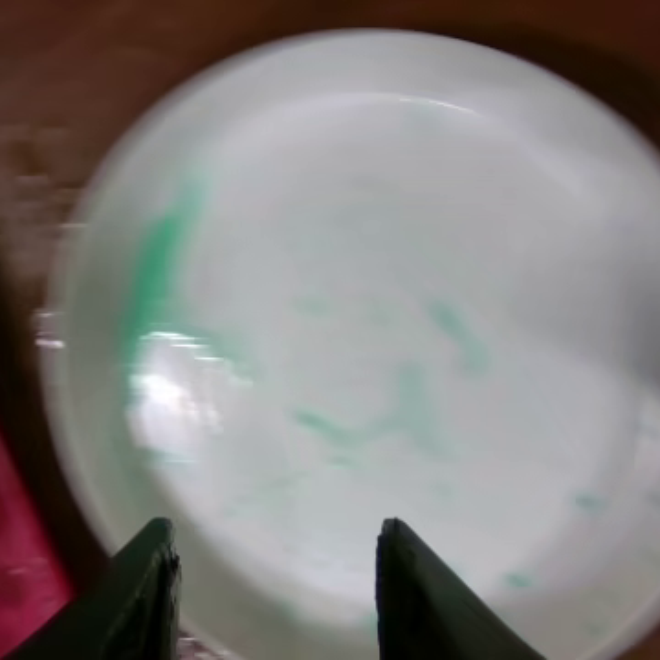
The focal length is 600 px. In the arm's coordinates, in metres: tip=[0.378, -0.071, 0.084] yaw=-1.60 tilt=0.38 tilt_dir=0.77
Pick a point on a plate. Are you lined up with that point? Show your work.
Plate: pixel (398, 319)
Spot straight below the gripper: (358, 399)
Gap right in the picture ~ 0.010 m
Gap up in the picture ~ 0.024 m
Picture right, in the arm's axes = (cos(yaw), sin(yaw)) = (cos(-1.60), sin(-1.60)) = (-0.029, -1.000)
Picture up, in the arm's axes = (-sin(yaw), cos(yaw)) = (1.000, -0.029)
Move = gap right * picture right + gap up * picture up = 0.010 * (-0.029, -1.000) + 0.024 * (1.000, -0.029) = (0.024, -0.011) m
Target = tip + move = (0.378, -0.071) + (0.024, -0.011) = (0.402, -0.082) m
Distance to move = sqrt(0.024**2 + (-0.011)**2) = 0.026 m
Lined up (within 0.02 m)? 0.026 >= 0.02, so no
